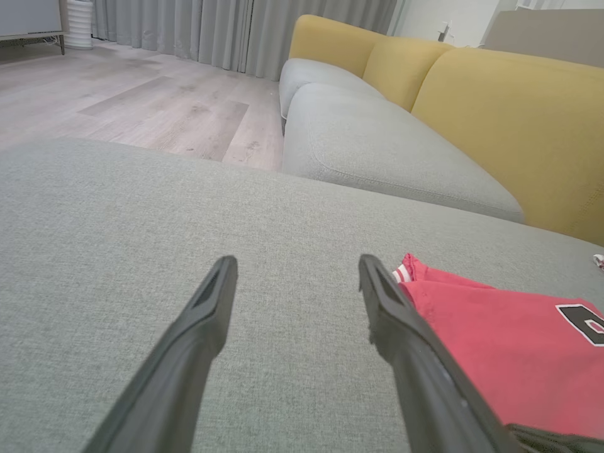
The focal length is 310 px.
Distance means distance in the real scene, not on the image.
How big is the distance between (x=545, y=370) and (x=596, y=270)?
343 millimetres

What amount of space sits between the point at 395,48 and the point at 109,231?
221.8cm

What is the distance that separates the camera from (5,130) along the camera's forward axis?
3.709 ft

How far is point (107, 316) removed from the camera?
0.636 feet

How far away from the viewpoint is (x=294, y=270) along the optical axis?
266 mm

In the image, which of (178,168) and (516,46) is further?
(516,46)

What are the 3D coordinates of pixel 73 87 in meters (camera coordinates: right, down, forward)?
(-1.306, -0.801, 1.722)

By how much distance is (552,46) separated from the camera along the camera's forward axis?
119.9 centimetres

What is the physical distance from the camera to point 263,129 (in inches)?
73.38

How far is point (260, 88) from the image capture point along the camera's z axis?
2.903 meters

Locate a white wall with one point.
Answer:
(460, 16)

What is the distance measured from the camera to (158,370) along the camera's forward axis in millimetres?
61

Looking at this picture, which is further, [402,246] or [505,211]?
[505,211]

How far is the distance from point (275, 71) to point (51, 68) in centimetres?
212.7

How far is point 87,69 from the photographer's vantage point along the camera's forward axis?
2102 millimetres

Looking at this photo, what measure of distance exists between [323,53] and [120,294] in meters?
2.886

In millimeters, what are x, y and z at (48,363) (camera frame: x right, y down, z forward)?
(-144, 78, 163)

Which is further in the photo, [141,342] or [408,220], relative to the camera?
[408,220]
